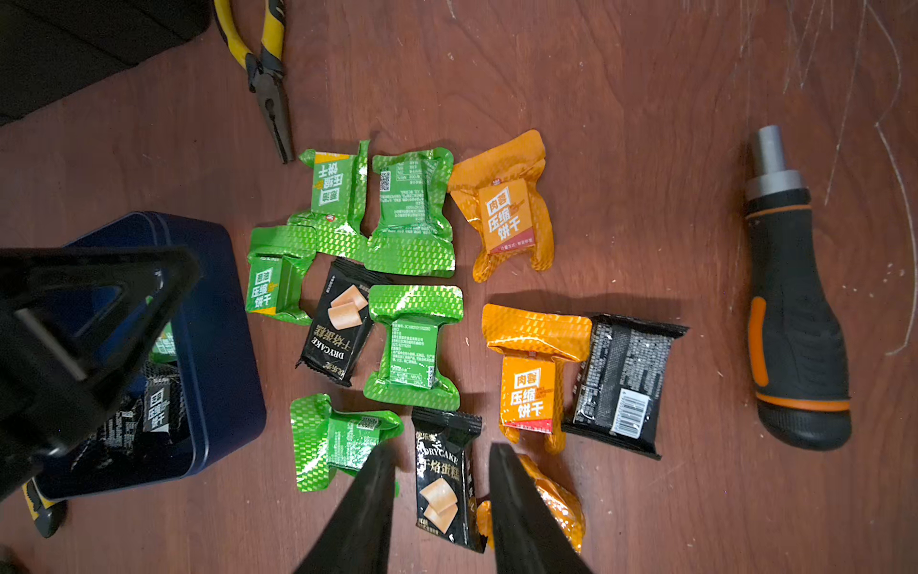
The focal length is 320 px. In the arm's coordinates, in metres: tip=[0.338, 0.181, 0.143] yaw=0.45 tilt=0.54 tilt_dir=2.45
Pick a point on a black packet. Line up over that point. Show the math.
Black packet: pixel (619, 379)
Where the gripper would land: (496, 368)
Gap right in the picture: about 0.073 m
Gap up in the picture: about 0.002 m
Picture right, in the arm's axes = (cos(yaw), sin(yaw)) = (cos(0.45), sin(0.45)) = (0.900, 0.435)
Picture up, in the arm's axes = (-sin(yaw), cos(yaw)) = (-0.435, 0.900)
Move = gap right * picture right + gap up * picture up = 0.073 * (0.900, 0.435) + 0.002 * (-0.435, 0.900) = (0.065, 0.034) m
Target = tip + move = (0.338, 0.181) + (0.065, 0.034) = (0.403, 0.215) m
Length of the move = sqrt(0.065^2 + 0.034^2) = 0.073 m
Already lined up (within 0.02 m)? 0.073 >= 0.02, so no
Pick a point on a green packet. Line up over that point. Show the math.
Green packet: pixel (412, 309)
Where the gripper would land: (496, 368)
Gap right in the picture: about -0.057 m
Gap up in the picture: about 0.036 m
Picture right, in the arm's axes = (cos(yaw), sin(yaw)) = (cos(0.45), sin(0.45)) = (0.900, 0.435)
Picture up, in the arm's axes = (-sin(yaw), cos(yaw)) = (-0.435, 0.900)
Move = gap right * picture right + gap up * picture up = -0.057 * (0.900, 0.435) + 0.036 * (-0.435, 0.900) = (-0.067, 0.008) m
Target = tip + move = (0.338, 0.181) + (-0.067, 0.008) = (0.271, 0.189) m
Length of the move = sqrt((-0.067)^2 + 0.008^2) = 0.067 m
Already lined up (within 0.02 m)? 0.067 >= 0.02, so no
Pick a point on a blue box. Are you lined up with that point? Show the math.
Blue box: pixel (221, 385)
Where the gripper would land: (496, 368)
Gap right in the picture: about -0.204 m
Gap up in the picture: about -0.020 m
Picture right, in the arm's axes = (cos(yaw), sin(yaw)) = (cos(0.45), sin(0.45)) = (0.900, 0.435)
Picture up, in the arm's axes = (-sin(yaw), cos(yaw)) = (-0.435, 0.900)
Move = gap right * picture right + gap up * picture up = -0.204 * (0.900, 0.435) + (-0.020) * (-0.435, 0.900) = (-0.175, -0.107) m
Target = tip + move = (0.338, 0.181) + (-0.175, -0.107) = (0.163, 0.074) m
Length of the move = sqrt((-0.175)^2 + (-0.107)^2) = 0.205 m
Lined up (within 0.02 m)? 0.205 >= 0.02, so no
